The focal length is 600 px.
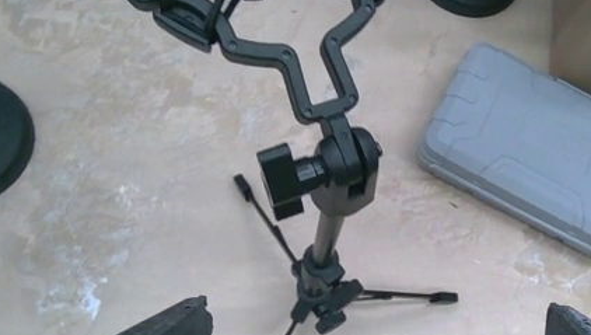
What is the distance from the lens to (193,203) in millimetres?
492

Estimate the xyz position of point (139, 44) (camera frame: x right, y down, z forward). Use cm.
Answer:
(-12.6, -10.1, 54.2)

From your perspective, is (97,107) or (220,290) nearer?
(220,290)

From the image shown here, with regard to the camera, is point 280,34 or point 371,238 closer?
point 371,238

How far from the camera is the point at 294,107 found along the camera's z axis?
183 millimetres

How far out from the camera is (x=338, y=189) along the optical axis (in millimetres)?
181

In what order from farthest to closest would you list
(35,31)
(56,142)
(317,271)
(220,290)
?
(35,31) > (56,142) > (220,290) > (317,271)

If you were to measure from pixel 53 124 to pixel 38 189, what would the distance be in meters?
0.06

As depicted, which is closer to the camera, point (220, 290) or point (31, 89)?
point (220, 290)

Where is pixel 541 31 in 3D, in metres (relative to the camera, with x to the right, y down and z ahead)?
(0.236, -0.132, 0.559)

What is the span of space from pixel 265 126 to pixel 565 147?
0.25m

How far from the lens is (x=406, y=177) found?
50.2 centimetres

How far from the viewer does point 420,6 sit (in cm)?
56.5

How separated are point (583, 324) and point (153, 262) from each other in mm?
400

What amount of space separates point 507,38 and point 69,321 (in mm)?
440

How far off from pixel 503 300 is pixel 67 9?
0.43 meters

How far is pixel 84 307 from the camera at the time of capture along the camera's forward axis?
462 millimetres

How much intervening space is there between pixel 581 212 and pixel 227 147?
0.29 meters

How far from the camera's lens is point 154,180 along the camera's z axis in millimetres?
498

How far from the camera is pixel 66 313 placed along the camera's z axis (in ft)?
1.51

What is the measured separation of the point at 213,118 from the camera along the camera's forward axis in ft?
1.70

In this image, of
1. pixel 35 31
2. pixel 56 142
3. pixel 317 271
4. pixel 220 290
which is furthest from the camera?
pixel 35 31

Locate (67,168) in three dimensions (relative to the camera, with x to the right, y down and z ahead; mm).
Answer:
(-170, 3, 501)
